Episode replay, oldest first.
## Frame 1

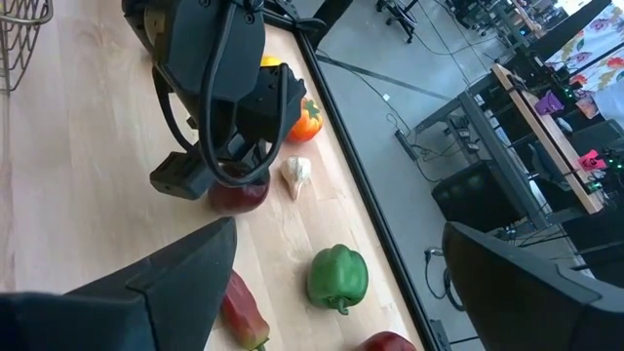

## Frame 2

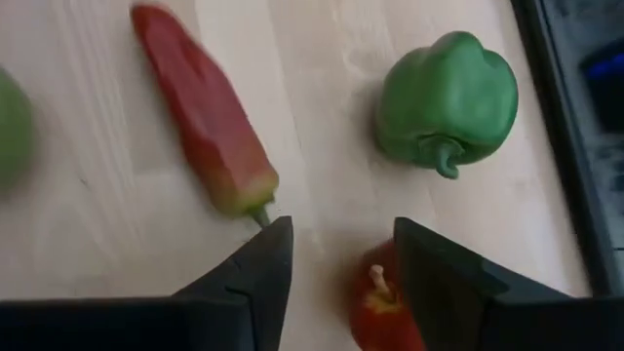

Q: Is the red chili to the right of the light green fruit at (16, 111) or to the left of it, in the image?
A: Right
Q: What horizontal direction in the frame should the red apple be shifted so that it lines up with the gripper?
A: Left
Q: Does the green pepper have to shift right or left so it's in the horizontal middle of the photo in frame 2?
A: Left
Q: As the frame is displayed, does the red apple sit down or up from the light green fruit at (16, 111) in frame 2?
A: Down
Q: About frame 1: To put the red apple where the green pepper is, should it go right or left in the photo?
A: Right
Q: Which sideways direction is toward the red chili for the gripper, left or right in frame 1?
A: Left
